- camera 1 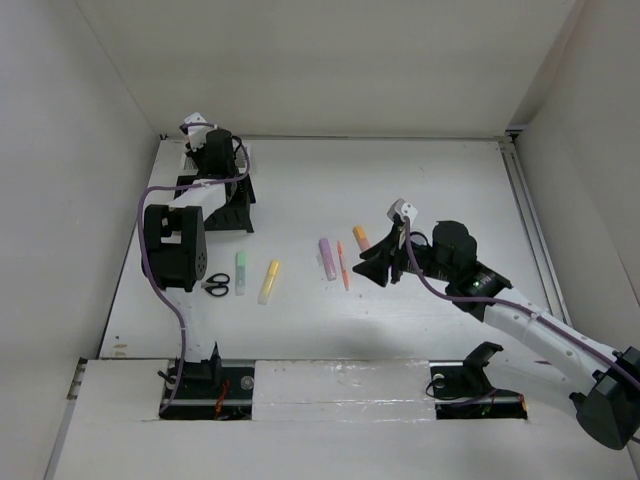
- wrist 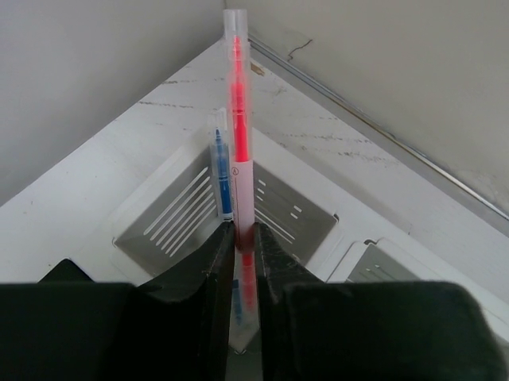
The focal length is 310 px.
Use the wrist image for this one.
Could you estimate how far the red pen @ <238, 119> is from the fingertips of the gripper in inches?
Looks like 2 in.
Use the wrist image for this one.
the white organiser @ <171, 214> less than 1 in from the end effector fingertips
No.
